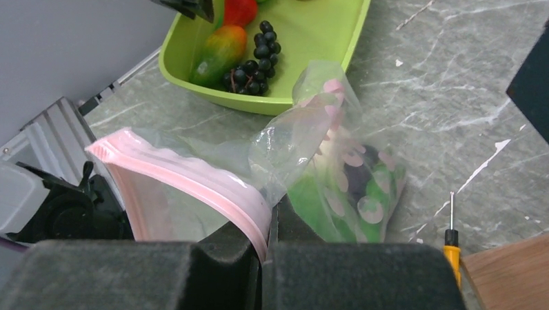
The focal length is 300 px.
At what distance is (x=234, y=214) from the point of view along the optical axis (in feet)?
0.29

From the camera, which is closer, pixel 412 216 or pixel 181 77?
pixel 412 216

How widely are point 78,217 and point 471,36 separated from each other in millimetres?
574

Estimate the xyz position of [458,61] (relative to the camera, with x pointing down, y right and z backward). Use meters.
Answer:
(-0.135, 0.266, -0.421)

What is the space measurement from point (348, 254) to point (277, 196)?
0.09 metres

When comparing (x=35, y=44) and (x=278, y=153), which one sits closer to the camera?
(x=278, y=153)

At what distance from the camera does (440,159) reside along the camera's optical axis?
0.37 metres

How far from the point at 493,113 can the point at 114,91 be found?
633 mm

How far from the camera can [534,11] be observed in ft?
1.40

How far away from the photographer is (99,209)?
17.35 inches

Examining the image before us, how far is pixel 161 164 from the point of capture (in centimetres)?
10.2

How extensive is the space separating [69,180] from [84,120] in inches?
4.87

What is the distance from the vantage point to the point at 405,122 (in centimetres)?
40.4

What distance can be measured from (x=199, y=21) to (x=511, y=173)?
1.664ft

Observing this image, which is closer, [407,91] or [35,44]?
[407,91]

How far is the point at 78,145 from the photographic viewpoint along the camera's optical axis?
0.51 metres

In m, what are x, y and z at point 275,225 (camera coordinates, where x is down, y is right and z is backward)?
(0.022, 0.000, -0.094)

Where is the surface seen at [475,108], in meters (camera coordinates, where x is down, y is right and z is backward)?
(-0.062, 0.270, -0.389)

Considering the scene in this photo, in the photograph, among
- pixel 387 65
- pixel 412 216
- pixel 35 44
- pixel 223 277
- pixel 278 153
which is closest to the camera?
pixel 223 277

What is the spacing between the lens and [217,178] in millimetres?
103

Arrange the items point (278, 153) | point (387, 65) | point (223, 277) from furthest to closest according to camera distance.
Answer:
point (387, 65) → point (278, 153) → point (223, 277)

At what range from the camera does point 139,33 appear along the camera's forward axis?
565 millimetres

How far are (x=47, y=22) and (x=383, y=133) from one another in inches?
21.01
